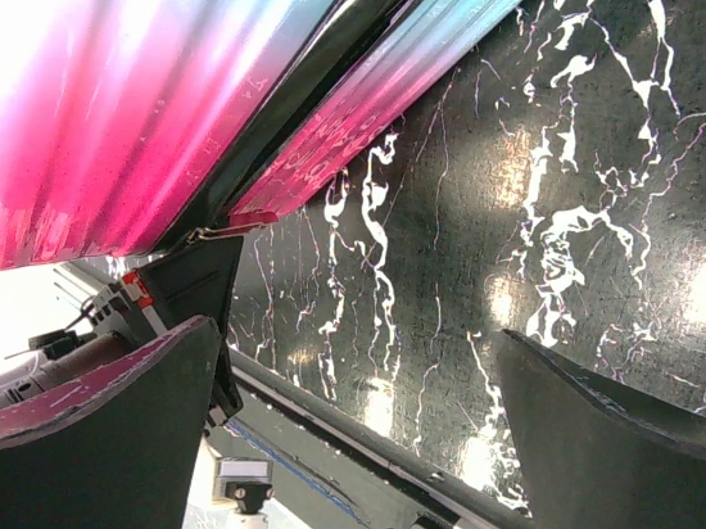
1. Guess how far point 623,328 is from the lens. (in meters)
0.266 meters
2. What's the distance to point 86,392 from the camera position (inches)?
3.9 inches
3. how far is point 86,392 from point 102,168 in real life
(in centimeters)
13.8 centimeters
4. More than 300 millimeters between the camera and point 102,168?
No
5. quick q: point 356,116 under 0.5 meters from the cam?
Yes
